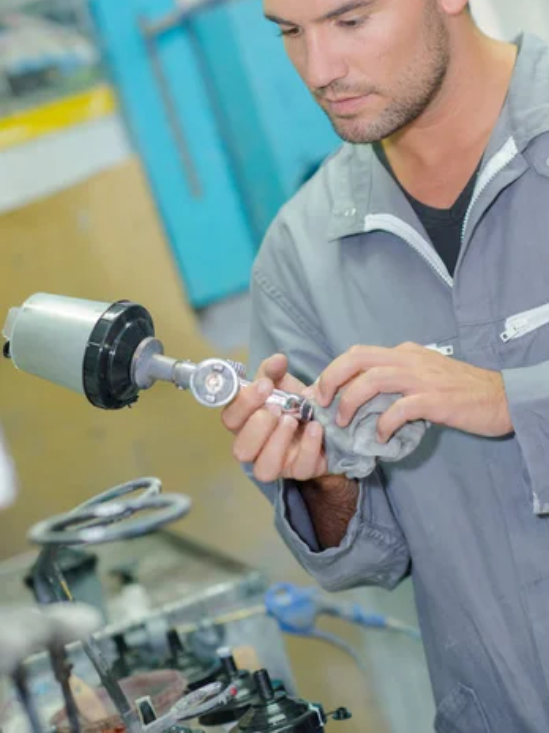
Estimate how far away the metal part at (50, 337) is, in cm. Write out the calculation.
Edges: (5, 320), (87, 344)
Physical span: about 7.1 cm
Span in the image = sqrt((87 - 5)^2 + (344 - 320)^2) = 85 px
Focal length: about 1150 px
Depth = focal length * physical span / span in the image = 1150 * 7.1 / 85 = 96.1 cm
